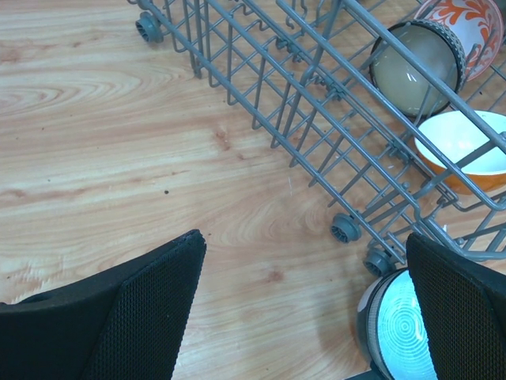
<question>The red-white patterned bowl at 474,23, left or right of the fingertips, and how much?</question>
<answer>18.5 cm right</answer>
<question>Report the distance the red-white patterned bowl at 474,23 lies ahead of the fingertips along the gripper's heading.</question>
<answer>approximately 31.1 cm</answer>
